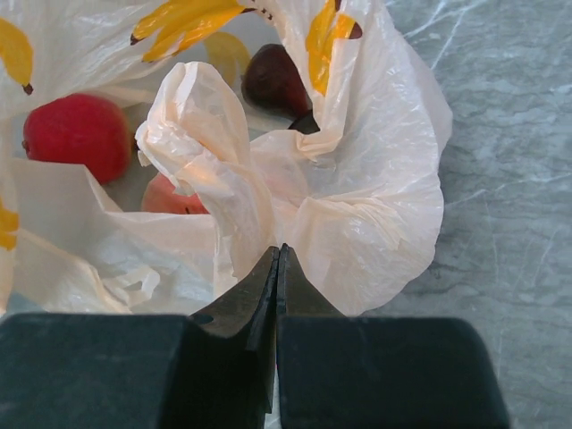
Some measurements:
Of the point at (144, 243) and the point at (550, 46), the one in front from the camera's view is the point at (144, 243).
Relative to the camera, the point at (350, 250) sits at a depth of 17 centimeters.
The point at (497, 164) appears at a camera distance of 26 centimeters.
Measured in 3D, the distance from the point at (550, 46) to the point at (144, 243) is 34 centimeters.
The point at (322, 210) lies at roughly 18 centimeters from the camera.
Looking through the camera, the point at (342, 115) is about 17 centimeters away.
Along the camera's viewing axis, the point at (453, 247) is 26 centimeters out.
